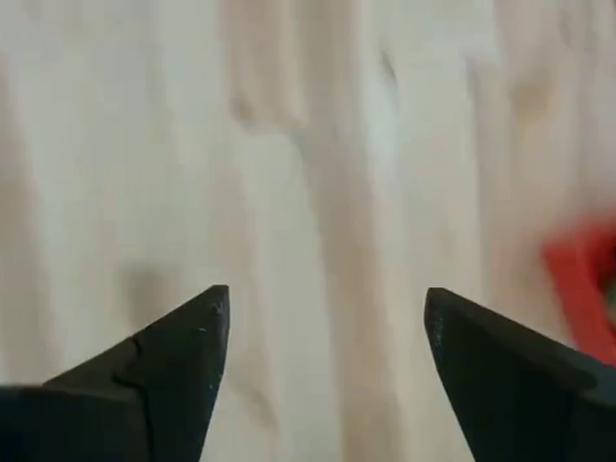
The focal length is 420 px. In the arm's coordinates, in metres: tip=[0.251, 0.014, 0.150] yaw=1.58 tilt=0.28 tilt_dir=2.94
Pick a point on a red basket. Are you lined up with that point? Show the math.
Red basket: pixel (578, 254)
Going straight down, the gripper lands at: (291, 241)
Offset right in the image ≈ 0.186 m
Offset up in the image ≈ -0.009 m
Image right, in the arm's axes = (cos(yaw), sin(yaw)) = (cos(1.58), sin(1.58)) = (-0.009, 1.000)
Image up, in the arm's axes = (-sin(yaw), cos(yaw)) = (-1.000, -0.009)
Move = offset right × image right + offset up × image up = 0.186 × (-0.009, 1.000) + (-0.009) × (-1.000, -0.009) = (0.007, 0.186) m
Goal = tip + move = (0.251, 0.014) + (0.007, 0.186) = (0.258, 0.200) m
Length of the move = √(0.007² + 0.186²) = 0.186 m
Lined up (within 0.02 m)? 0.186 ≥ 0.02, so no
